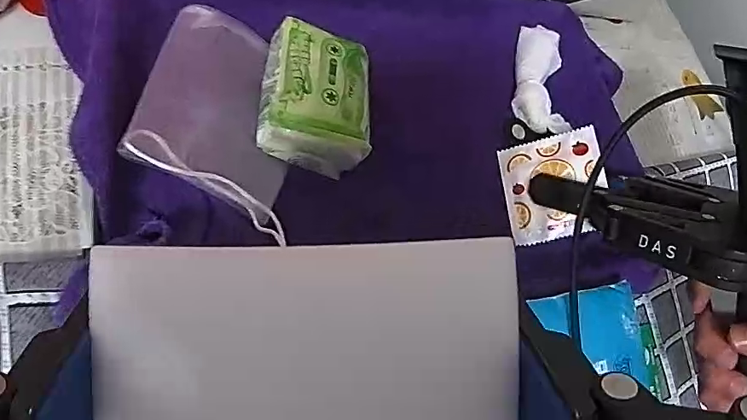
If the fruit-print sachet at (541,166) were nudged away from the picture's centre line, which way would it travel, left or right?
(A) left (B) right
B
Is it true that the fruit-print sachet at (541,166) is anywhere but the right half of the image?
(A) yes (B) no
B
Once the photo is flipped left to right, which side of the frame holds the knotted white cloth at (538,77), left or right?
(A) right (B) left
B
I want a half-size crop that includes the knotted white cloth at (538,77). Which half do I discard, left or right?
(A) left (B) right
A
